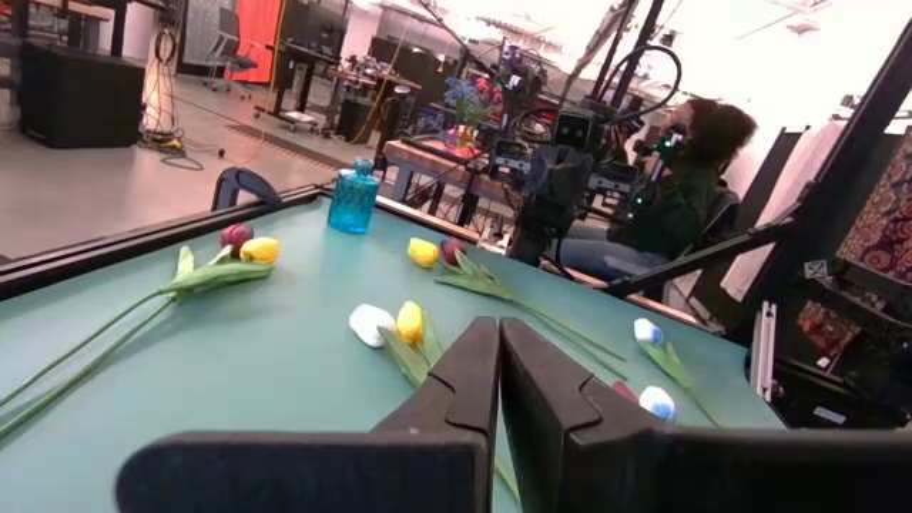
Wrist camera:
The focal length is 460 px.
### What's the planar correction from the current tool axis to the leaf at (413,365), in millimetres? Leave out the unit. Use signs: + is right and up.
[-51, -170]

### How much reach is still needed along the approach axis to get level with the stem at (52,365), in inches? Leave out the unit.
5.9

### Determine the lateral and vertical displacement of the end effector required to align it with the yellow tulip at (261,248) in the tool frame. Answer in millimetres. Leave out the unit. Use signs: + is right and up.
[-218, -98]

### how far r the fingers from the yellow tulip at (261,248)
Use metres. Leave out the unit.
0.432

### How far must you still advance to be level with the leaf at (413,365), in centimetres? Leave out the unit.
25.4

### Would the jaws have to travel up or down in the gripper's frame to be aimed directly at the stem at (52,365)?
down

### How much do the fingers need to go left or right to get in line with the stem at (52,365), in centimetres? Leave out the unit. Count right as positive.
-26.8

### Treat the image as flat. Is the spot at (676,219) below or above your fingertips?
above

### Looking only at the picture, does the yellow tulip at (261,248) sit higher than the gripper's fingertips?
yes

